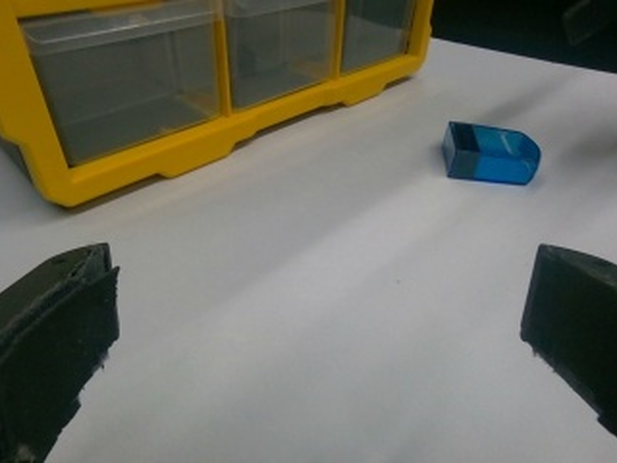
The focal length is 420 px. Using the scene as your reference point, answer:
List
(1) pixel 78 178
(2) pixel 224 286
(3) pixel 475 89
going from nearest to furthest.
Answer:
(2) pixel 224 286
(1) pixel 78 178
(3) pixel 475 89

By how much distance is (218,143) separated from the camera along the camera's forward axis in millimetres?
298

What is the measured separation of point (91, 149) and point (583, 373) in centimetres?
25.5

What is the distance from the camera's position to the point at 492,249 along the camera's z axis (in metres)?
0.239

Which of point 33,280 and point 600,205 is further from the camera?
point 600,205

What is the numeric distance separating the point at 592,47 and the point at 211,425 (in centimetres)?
61.1

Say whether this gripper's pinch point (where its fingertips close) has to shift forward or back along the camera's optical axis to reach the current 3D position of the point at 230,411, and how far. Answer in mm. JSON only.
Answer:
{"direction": "forward", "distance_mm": 43}

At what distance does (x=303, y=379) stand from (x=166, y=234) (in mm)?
119

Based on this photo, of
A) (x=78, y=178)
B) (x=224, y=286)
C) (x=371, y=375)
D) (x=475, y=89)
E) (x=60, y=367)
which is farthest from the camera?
(x=475, y=89)

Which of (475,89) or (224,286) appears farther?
(475,89)

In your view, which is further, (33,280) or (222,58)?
(222,58)

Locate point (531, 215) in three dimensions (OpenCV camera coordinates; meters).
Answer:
(0.137, -0.010, 0.267)

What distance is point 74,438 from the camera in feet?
0.474

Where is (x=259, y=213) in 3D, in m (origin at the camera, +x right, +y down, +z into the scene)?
(-0.031, -0.011, 0.256)

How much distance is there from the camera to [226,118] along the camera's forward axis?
0.304m

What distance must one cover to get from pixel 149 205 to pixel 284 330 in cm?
12.8

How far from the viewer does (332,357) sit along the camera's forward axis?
0.179 meters

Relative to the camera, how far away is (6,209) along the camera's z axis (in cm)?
24.7

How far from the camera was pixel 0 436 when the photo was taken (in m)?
0.055

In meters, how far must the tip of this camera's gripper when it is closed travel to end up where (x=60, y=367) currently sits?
0.066

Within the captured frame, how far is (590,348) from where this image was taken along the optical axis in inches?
2.74

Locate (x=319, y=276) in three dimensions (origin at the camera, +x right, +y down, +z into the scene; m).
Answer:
(0.005, 0.023, 0.216)

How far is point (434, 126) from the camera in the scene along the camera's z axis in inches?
14.39

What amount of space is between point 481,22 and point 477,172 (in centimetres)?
39.1

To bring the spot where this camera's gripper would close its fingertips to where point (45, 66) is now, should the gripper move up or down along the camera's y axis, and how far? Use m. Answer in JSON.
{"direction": "up", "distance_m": 0.091}

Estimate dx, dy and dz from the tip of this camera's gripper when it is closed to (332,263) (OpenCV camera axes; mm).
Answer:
(10, 9, 111)

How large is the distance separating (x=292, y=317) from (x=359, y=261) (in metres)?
0.053
